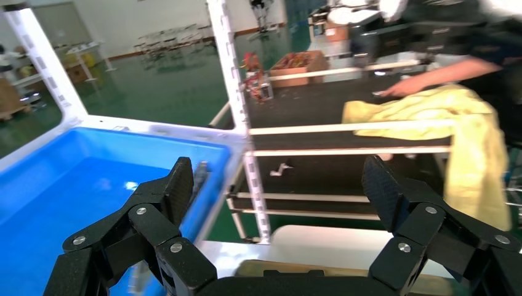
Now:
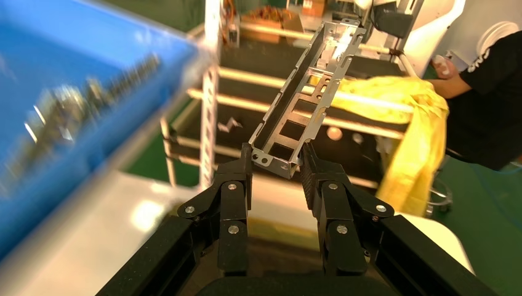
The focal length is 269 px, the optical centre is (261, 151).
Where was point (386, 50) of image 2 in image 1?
[417, 61]
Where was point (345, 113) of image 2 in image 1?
[384, 140]
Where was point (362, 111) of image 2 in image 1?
[400, 134]
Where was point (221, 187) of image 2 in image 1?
on the gripper
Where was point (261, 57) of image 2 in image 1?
[294, 104]
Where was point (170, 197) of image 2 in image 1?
[237, 258]
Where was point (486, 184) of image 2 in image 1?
out of view
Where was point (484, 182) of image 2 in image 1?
out of view
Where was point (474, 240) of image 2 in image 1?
out of view
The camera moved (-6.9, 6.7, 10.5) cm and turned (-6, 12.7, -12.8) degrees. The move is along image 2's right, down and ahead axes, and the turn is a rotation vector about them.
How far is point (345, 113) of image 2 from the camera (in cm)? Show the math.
Same point in image 1: (384, 140)
Lens distortion: small
Corrected for the turn = (384, 140) rotated by (6, -12.7, 12.8) degrees = (321, 133)
Shift in x = 321 − 345 = -24 px
Pixels from centre = 321 − 261 = 60 px
Depth = (focal length × move right − pixels from centre × move ahead) / shift = (269 × (-6.9) − 60 × 10.5) / (-24) = (-1856.1 − 630) / (-24) = -2486.1 / (-24) = 103.6 cm
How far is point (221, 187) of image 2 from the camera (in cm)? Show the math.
Same point in image 1: it moves with the camera, so can't triangulate
Estimated depth ≈ 12.0 cm
